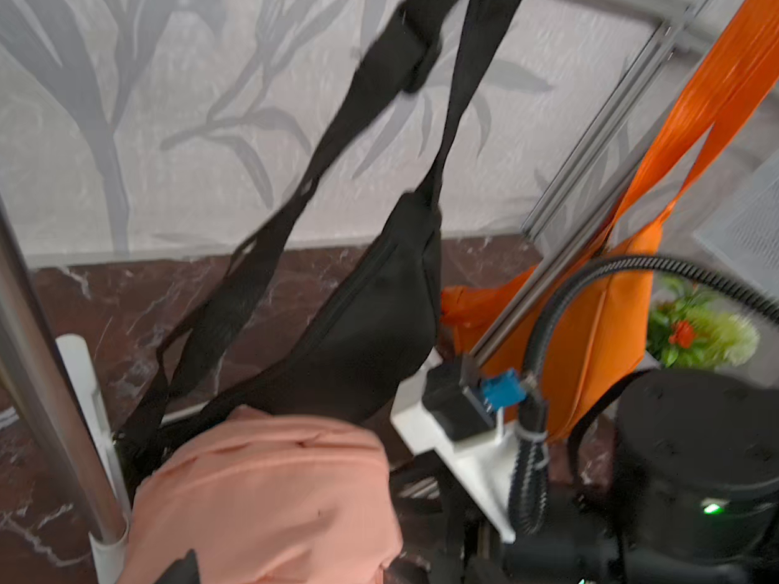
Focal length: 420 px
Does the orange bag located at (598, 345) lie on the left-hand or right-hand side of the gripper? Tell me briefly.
Horizontally, the orange bag located at (598, 345) is offset from the gripper to the right.
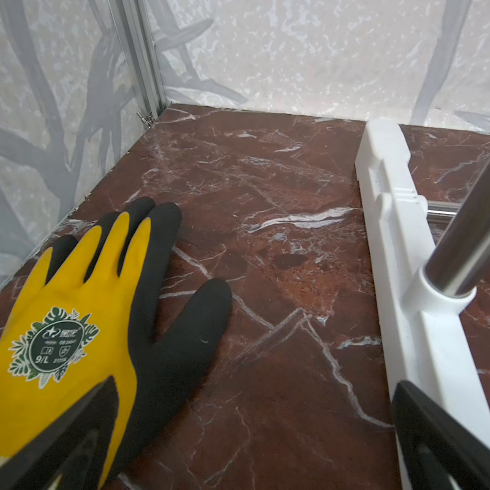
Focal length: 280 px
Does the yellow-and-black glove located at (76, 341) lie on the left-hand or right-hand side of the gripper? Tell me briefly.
Horizontally, the yellow-and-black glove located at (76, 341) is offset from the gripper to the left.
